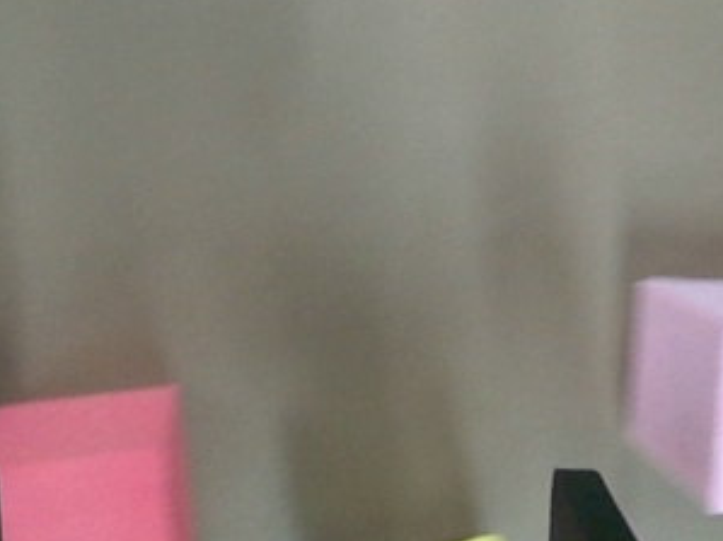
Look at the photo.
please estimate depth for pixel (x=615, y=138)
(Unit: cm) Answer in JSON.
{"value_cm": 33.6}
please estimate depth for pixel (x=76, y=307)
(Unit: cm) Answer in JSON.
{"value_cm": 31.7}
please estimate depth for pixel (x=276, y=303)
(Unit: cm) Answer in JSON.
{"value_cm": 32.7}
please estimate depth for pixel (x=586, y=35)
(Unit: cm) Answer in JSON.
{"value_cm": 32.7}
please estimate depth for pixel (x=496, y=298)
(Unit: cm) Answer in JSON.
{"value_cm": 34.0}
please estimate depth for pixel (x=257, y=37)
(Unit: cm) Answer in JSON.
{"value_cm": 31.0}
